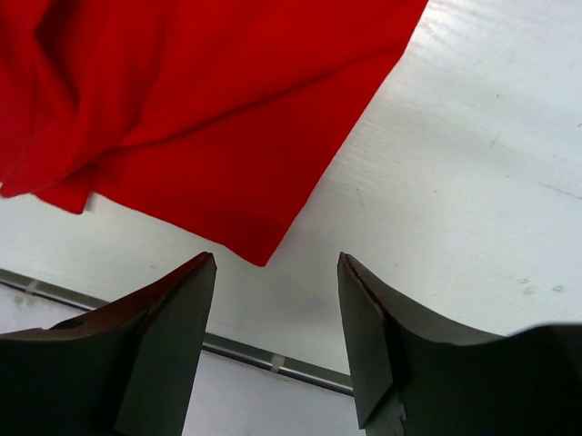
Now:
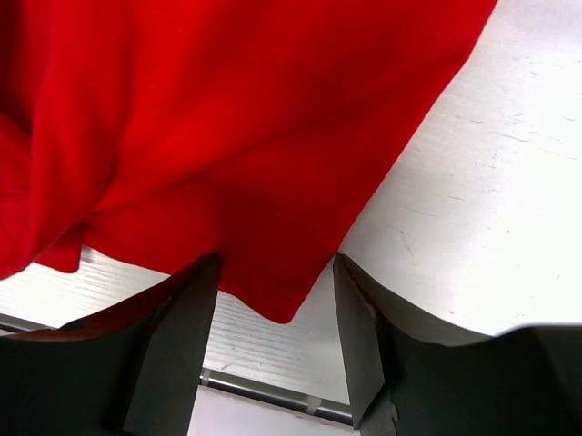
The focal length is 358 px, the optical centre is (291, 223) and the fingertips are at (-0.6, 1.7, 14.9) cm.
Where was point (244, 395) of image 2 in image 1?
[213, 352]
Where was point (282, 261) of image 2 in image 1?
[263, 209]
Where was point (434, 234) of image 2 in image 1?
[383, 193]
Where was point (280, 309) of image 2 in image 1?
[257, 252]
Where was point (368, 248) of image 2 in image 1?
[332, 203]
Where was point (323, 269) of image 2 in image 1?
[295, 219]
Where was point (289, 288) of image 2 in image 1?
[266, 234]
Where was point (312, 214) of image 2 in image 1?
[290, 169]
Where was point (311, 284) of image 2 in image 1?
[284, 230]
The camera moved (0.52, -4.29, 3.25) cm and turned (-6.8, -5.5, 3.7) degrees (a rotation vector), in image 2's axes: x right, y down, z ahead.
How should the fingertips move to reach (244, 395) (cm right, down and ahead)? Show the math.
Match in image 1: (213, 352)
Lens distortion: small
With the camera's turn undone = (213, 352) rotated by (6.8, 5.5, -3.7) degrees = (257, 308)
Disparity in y = 308 - 395 = -87 px
Pixels from centre = 308 - 223 = 85 px
Depth = (focal length * move down - pixels from centre * move ahead) / disparity = (358 * (-4.29) - 85 * 3.25) / (-87) = (-1535.82 - 276.25) / (-87) = -1812.07 / (-87) = 20.8 cm
Right of the camera: about -2.8 cm
Down from the camera: about 10.2 cm
From the fingertips = (right, down, depth) - fingertips = (-2.8, 10.2, 20.8) - (-0.6, 1.7, 14.9) = (-2.2, 8.5, 5.9) cm
Is that point where the fingertips would close? no
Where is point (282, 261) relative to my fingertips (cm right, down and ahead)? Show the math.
Match in image 1: (263, 209)
Lens distortion: small
With the camera's turn undone = (263, 209) rotated by (6.8, 5.5, -3.7) degrees = (295, 167)
Disparity in y = 167 - 261 = -94 px
Pixels from centre = 167 - 223 = -56 px
Depth = (focal length * move down - pixels from centre * move ahead) / disparity = (358 * (-4.29) - (-56) * 3.25) / (-94) = (-1535.82 - (-182)) / (-94) = -1353.82 / (-94) = 14.4 cm
Right of the camera = (x - centre x) * depth / focal length = (282 - 291) * 14.4 / 358 = -0.4 cm
Down from the camera = (y - centre y) * depth / focal length = (261 - 223) * 14.4 / 358 = 1.5 cm
From the fingertips = (right, down, depth) - fingertips = (-0.4, 1.5, 14.4) - (-0.6, 1.7, 14.9) = (0.2, -0.2, -0.5) cm
Is that point where the fingertips would close? yes
